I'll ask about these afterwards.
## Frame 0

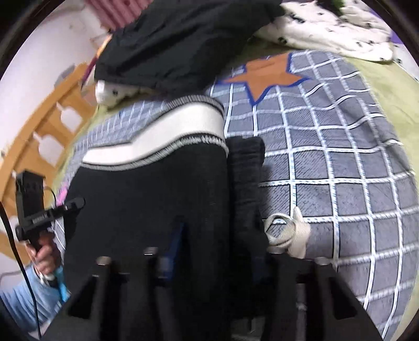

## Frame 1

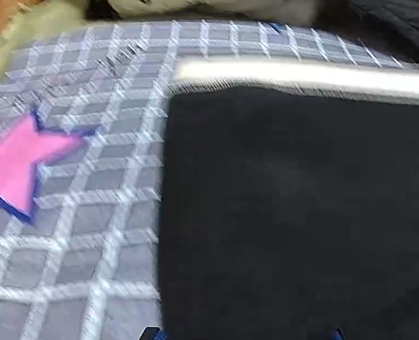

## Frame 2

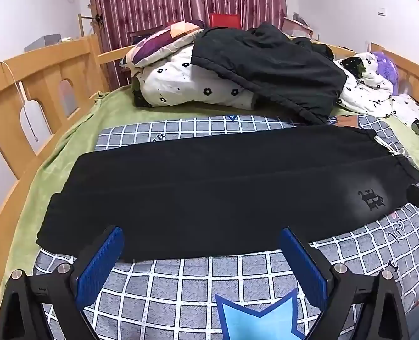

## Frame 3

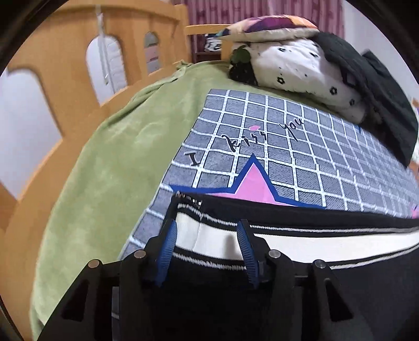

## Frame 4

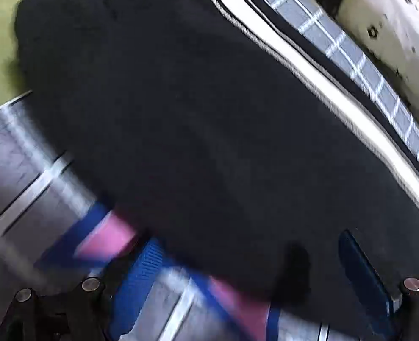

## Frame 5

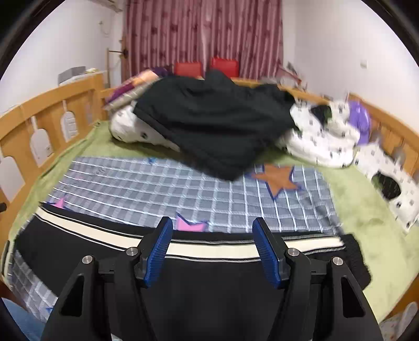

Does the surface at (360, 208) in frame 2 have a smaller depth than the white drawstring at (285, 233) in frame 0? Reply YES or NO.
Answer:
NO
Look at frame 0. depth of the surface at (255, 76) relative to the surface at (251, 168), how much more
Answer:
12.7 centimeters
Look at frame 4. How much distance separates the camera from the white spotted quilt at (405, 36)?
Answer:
31.1 centimeters
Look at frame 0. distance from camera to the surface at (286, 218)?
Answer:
13.3 centimeters
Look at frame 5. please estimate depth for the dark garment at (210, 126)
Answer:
47.6 centimeters
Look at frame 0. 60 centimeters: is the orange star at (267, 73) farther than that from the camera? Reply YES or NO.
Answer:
NO
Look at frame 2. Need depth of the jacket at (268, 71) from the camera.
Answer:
49.4 centimeters
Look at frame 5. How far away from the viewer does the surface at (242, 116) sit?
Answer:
47.0 centimeters
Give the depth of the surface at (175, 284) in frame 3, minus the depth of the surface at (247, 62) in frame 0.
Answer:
-18.4 centimeters
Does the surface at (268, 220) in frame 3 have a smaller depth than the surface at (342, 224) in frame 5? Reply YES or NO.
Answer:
YES
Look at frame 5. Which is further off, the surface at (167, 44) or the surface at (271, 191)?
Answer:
The surface at (167, 44)
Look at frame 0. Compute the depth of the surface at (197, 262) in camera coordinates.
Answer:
9.4 centimeters
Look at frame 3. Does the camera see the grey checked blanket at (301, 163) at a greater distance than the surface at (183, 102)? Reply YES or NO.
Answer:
NO
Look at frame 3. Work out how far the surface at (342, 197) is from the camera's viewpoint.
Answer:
16.8 centimeters
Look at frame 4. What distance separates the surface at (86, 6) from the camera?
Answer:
12.8 centimeters
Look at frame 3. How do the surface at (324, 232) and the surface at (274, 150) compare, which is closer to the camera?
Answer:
The surface at (324, 232)
